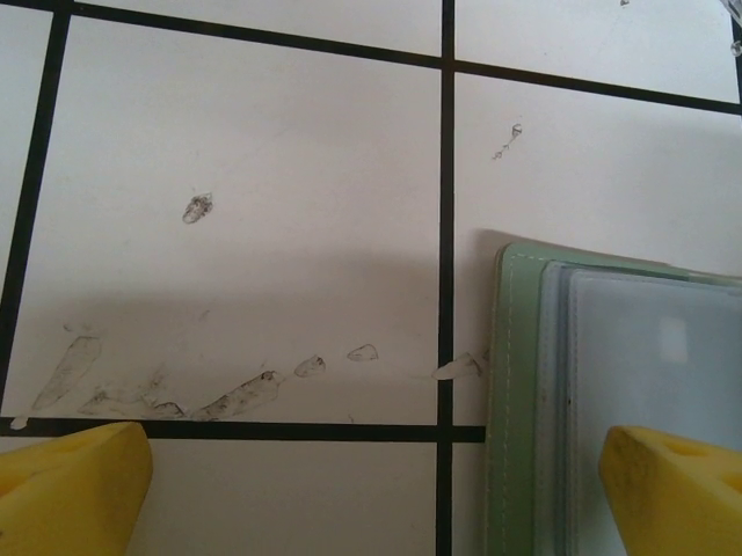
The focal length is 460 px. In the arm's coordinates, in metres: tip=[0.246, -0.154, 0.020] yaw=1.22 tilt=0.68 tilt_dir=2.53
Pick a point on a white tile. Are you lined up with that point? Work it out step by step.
White tile: pixel (310, 261)
Where the gripper would land if it went straight down: (362, 437)
Error right in the picture: about -0.013 m
Error up in the picture: about 0.042 m
Picture right, in the arm's axes = (cos(yaw), sin(yaw)) = (cos(1.22), sin(1.22)) = (0.344, 0.939)
Picture up, in the arm's axes = (-sin(yaw), cos(yaw)) = (-0.939, 0.344)
Move = error right * picture right + error up * picture up = -0.013 * (0.344, 0.939) + 0.042 * (-0.939, 0.344) = (-0.044, 0.002) m
Goal = tip + move = (0.246, -0.154) + (-0.044, 0.002) = (0.202, -0.152) m
Distance to move = sqrt((-0.044)^2 + 0.002^2) = 0.044 m
Lined up (within 0.02 m)? 0.044 >= 0.02, so no
